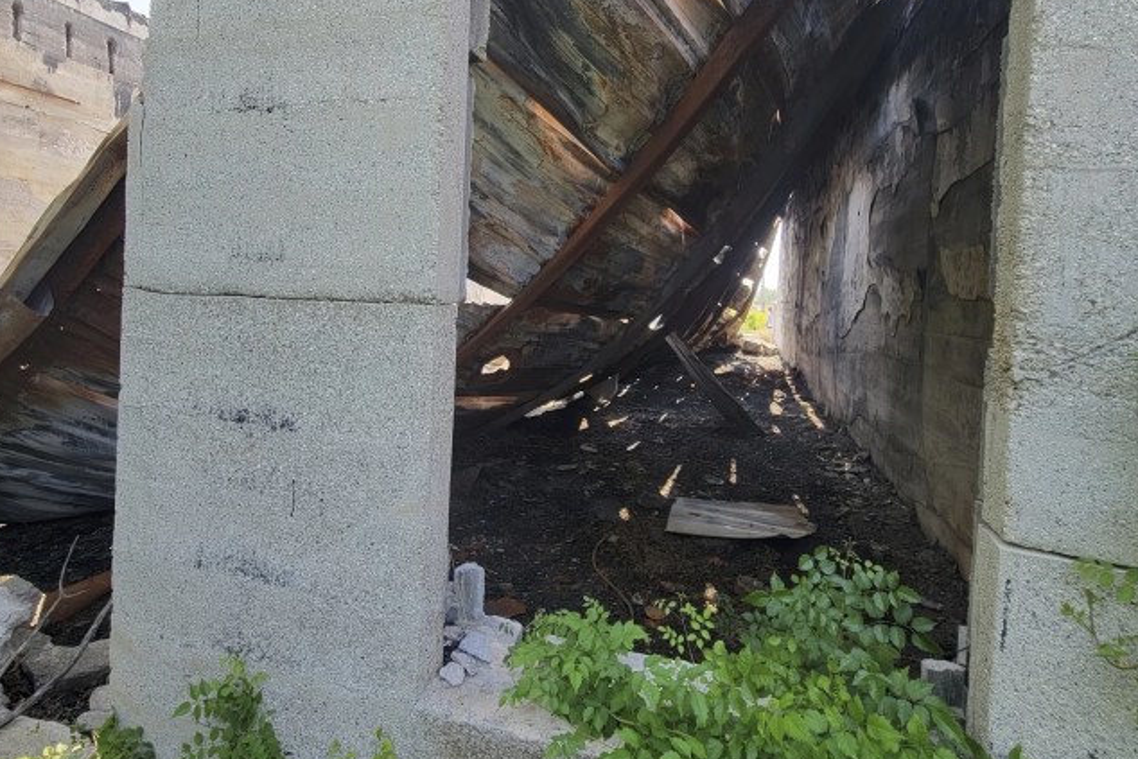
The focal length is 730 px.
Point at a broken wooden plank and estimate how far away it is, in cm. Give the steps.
Pixel: (738, 519)
Endpoints: (668, 515), (817, 528)
Apparent span = √((817 − 668)² + (528 − 515)²) = 150 px
True span ≈ 59.4 cm
Depth = focal length × true span ÷ apparent span = 730 × 59.4 ÷ 150 = 289.1 cm
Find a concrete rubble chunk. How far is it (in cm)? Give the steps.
Pixel: (61, 659)
Endpoints: (22, 661), (106, 666)
Apparent span = √((106 − 22)² + (666 − 661)²) = 84 px
True span ≈ 23.7 cm
Depth = focal length × true span ÷ apparent span = 730 × 23.7 ÷ 84 = 206.0 cm
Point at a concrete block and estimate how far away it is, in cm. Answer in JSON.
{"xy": [307, 88], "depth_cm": 150.8}
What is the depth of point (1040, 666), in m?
1.25
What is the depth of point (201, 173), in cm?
156.7
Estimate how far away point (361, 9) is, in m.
1.48
